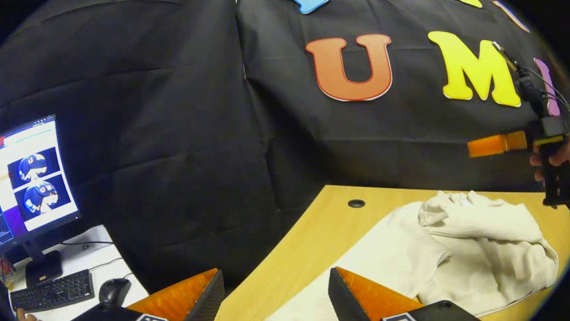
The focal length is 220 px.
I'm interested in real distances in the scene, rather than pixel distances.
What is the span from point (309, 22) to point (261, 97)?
0.432 m

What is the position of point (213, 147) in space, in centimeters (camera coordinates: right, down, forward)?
(-25.4, -5.8, 72.4)

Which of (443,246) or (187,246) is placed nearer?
(443,246)

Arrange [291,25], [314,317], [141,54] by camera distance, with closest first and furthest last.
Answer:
1. [314,317]
2. [141,54]
3. [291,25]

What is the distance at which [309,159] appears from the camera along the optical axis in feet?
2.712

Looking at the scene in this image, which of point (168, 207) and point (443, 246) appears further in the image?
point (168, 207)

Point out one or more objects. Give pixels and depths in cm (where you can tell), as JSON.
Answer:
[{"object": "cream sweatshirt", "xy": [428, 259], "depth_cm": 26.6}, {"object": "wooden table", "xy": [315, 239], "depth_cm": 42.1}, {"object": "monitor", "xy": [15, 182]}]

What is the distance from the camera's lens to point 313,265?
1.116 feet

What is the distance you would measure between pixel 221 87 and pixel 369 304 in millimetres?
818

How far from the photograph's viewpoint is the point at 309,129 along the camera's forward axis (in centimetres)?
79.3

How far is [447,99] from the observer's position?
539mm

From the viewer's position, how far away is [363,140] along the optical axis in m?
0.709

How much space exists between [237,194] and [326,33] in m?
0.798

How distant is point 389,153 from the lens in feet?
2.209

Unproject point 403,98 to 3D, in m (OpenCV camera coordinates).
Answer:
(0.397, -0.250, 0.619)

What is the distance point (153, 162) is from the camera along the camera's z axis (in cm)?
59.2

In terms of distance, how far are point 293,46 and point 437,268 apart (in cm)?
89.6

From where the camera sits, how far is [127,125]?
528mm
